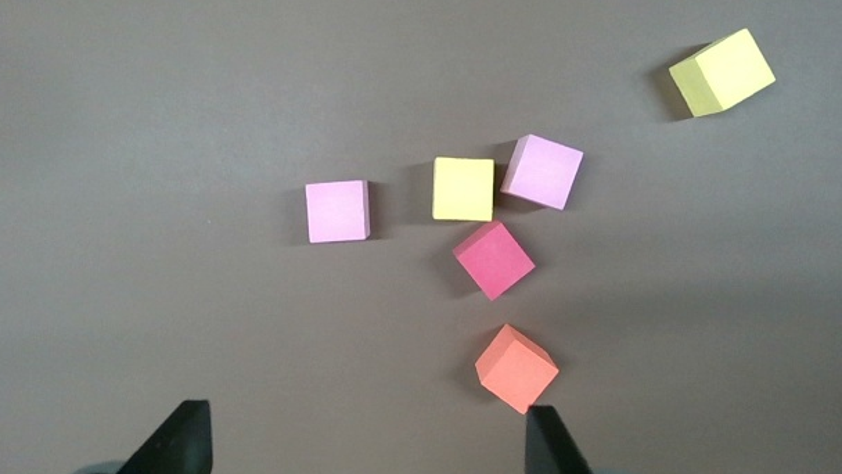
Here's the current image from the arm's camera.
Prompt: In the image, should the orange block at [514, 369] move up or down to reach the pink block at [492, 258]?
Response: up

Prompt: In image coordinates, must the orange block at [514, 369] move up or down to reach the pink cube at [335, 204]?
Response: up

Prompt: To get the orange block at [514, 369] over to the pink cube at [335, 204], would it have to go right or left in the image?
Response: left

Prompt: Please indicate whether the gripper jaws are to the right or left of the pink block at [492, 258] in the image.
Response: left

